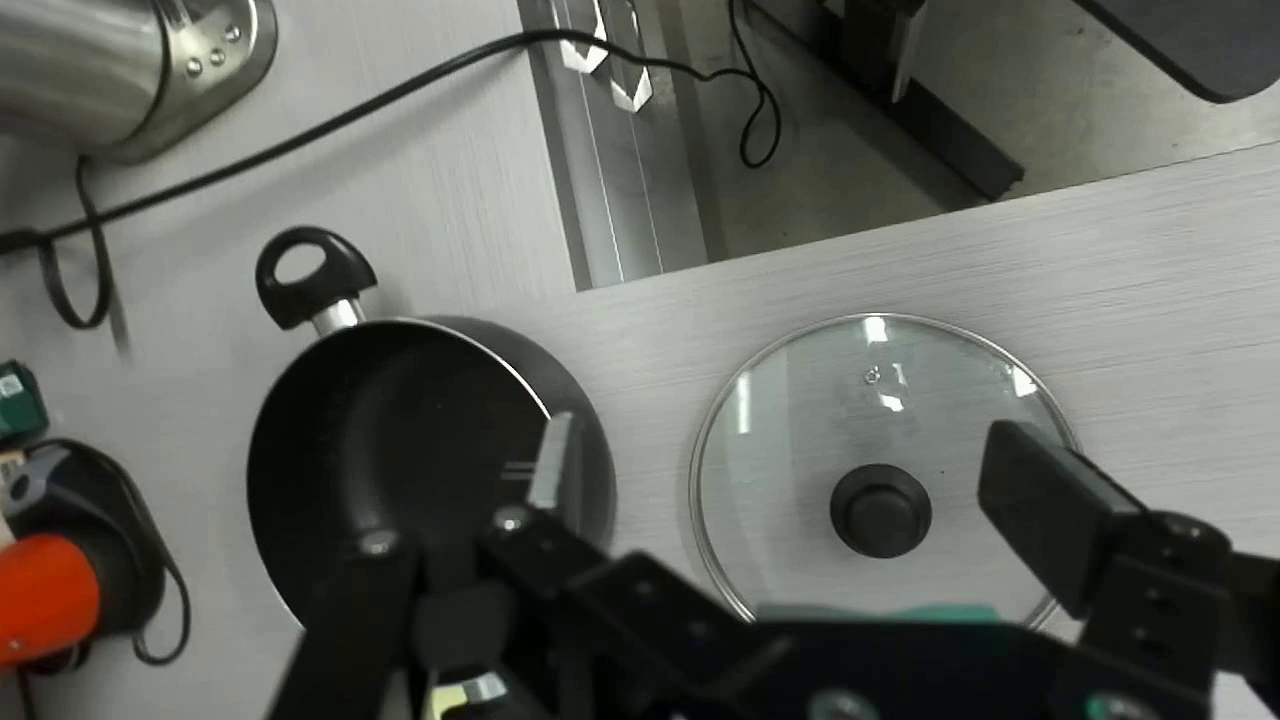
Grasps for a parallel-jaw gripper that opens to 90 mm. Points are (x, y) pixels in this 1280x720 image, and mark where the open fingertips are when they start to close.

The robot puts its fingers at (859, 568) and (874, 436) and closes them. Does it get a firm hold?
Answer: Yes

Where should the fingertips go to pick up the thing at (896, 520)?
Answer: [[814, 498], [949, 512]]

